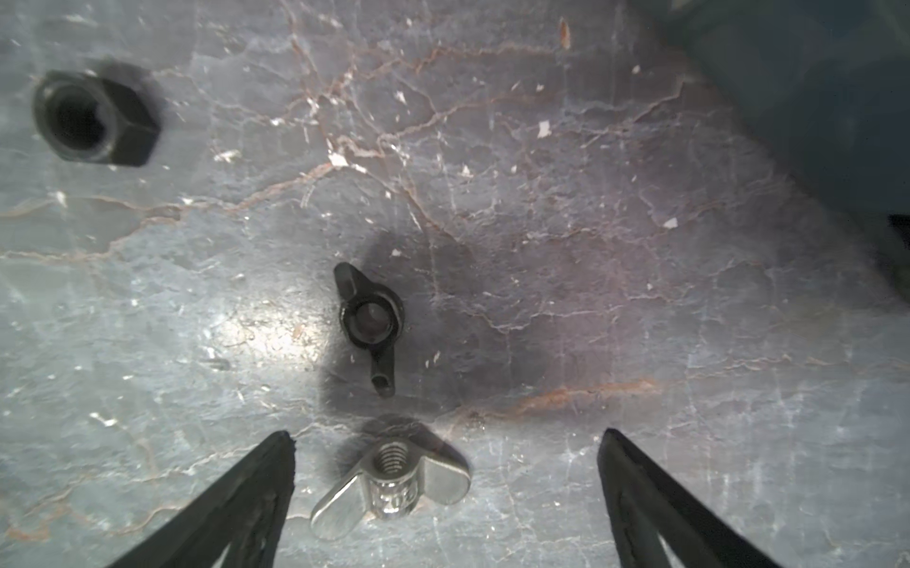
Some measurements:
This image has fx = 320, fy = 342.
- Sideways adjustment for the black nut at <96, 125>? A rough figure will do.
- Roughly 10 centimeters to the left for the black nut at <96, 125>.
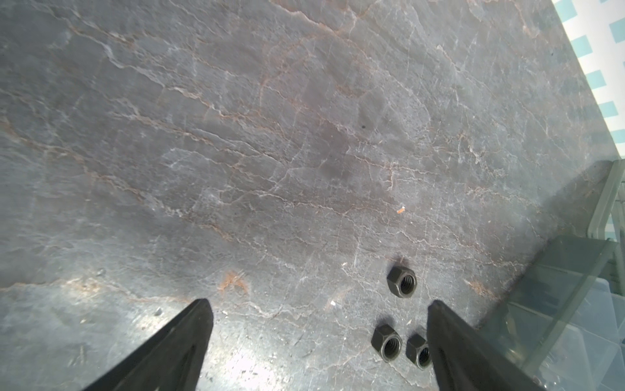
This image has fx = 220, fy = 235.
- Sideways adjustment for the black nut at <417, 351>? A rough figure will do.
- Roughly 9 centimeters to the right for the black nut at <417, 351>.
